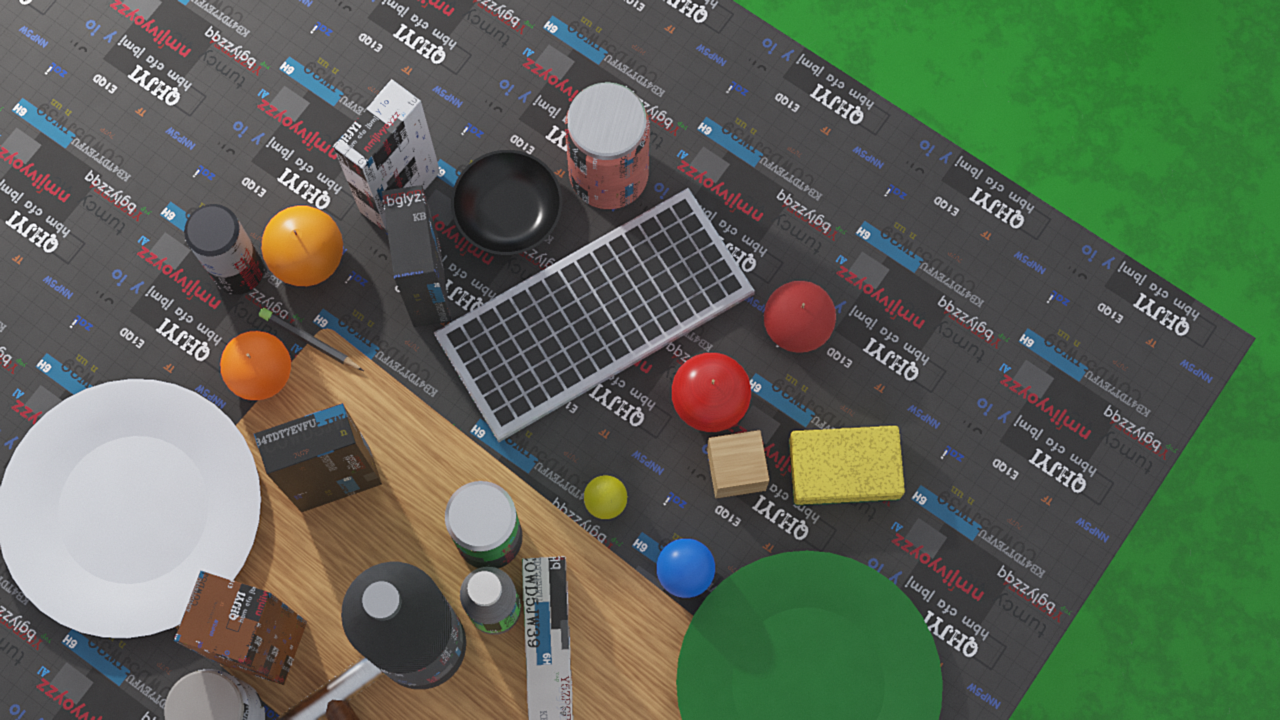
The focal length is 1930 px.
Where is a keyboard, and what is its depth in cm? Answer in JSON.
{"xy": [593, 314], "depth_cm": 194.7}
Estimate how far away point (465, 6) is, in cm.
205.3
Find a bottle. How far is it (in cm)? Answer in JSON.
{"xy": [490, 600], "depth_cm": 175.1}
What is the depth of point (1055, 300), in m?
1.97
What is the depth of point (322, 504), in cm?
190.8
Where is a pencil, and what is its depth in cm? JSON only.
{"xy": [307, 338], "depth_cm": 194.7}
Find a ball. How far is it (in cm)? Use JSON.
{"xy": [605, 497], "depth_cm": 187.2}
